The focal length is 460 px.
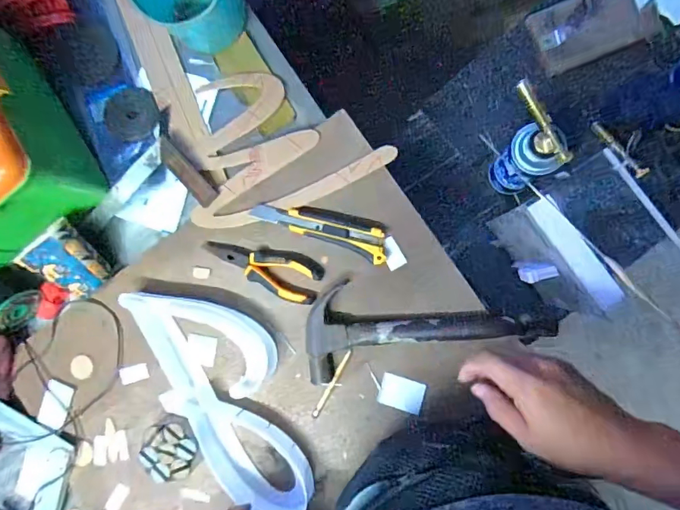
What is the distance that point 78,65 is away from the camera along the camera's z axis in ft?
2.113

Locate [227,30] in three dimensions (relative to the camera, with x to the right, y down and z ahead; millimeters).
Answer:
(-156, -312, 634)

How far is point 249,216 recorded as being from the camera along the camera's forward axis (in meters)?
0.593

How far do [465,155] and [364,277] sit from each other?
31.7cm

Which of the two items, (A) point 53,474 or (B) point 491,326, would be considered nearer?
(B) point 491,326

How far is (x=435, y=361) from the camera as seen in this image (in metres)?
0.561

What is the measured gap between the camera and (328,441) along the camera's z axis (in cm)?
58.0

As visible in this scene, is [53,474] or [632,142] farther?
[632,142]

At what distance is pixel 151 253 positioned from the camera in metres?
0.646

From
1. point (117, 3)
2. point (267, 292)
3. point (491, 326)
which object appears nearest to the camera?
point (491, 326)

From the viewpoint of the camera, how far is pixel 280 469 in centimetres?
58.7

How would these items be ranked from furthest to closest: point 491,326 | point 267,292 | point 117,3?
point 117,3, point 267,292, point 491,326

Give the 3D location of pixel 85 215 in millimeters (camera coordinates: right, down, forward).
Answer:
(-340, -53, 609)

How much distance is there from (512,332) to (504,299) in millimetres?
222

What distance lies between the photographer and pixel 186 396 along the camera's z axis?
585mm

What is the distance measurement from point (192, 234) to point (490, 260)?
0.464 metres

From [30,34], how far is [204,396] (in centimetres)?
54.8

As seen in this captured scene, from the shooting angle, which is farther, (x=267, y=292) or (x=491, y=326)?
(x=267, y=292)

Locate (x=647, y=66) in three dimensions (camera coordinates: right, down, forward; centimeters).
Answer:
(47.7, -29.3, 70.7)

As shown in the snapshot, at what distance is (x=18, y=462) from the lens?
2.116 ft

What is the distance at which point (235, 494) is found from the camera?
561 mm

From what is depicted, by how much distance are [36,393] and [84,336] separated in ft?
0.355

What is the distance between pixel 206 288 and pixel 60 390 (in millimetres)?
252
